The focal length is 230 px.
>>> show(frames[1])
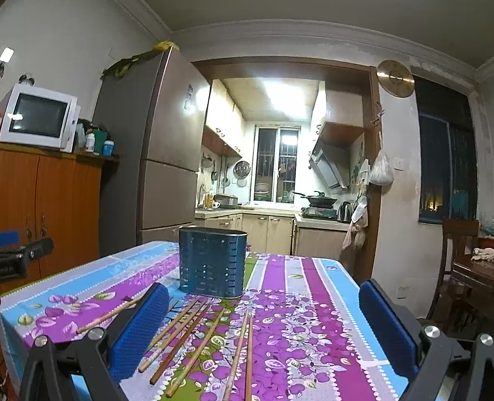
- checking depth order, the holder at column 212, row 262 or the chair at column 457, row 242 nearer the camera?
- Looks like the holder.
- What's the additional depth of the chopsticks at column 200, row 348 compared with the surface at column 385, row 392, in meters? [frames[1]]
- by 0.10 meters
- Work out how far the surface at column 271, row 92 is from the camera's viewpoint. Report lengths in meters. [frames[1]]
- 2.77 meters from the camera.
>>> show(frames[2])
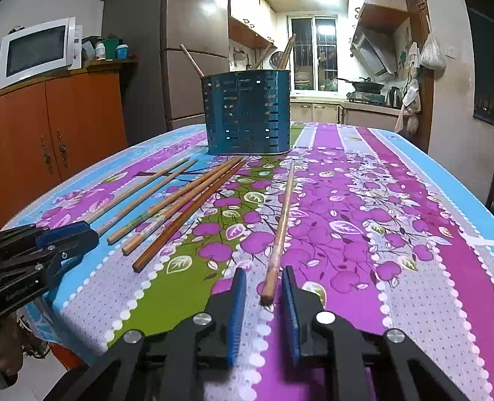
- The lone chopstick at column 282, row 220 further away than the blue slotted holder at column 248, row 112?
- no
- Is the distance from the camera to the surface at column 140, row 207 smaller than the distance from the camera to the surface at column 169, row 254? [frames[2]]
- no
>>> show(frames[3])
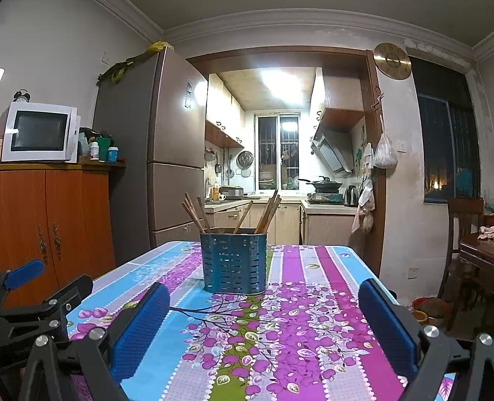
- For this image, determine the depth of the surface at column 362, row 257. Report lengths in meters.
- Its depth is about 1.78 meters.
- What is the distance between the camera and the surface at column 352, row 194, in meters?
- About 2.05 meters from the camera.
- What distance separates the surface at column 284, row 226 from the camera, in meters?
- 3.36 meters.
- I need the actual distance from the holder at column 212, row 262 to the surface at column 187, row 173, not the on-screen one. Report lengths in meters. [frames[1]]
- Straight line: 1.09 meters.
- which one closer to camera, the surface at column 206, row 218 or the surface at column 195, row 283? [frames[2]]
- The surface at column 195, row 283 is nearer the lens.
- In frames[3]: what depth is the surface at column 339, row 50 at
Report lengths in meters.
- About 1.46 meters from the camera.
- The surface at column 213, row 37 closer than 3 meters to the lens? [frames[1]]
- yes
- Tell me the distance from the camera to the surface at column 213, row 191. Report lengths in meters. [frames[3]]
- About 3.34 meters.
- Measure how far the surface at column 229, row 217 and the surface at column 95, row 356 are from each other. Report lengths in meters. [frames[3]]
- Approximately 2.20 meters.
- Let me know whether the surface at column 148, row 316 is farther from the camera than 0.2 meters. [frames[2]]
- no
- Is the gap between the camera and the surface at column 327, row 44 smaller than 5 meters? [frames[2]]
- yes
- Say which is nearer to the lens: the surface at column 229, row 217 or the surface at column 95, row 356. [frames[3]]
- The surface at column 95, row 356 is closest.
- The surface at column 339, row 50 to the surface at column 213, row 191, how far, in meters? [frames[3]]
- My estimate is 2.48 meters.
